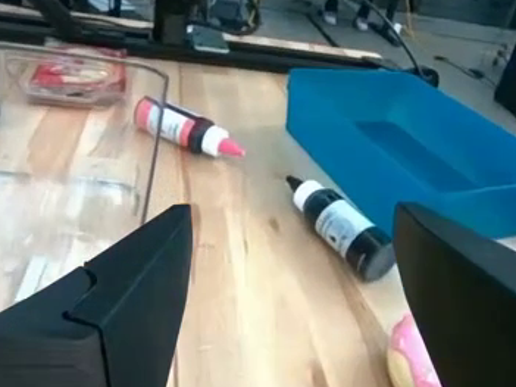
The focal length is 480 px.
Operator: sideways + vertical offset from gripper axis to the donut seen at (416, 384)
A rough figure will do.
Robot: 75mm right, 155mm down
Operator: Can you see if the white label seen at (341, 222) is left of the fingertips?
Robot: Nope
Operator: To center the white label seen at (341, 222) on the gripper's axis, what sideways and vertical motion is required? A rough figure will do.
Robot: 52mm right, 127mm down
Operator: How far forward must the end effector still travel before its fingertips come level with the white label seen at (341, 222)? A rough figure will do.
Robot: Roughly 227mm
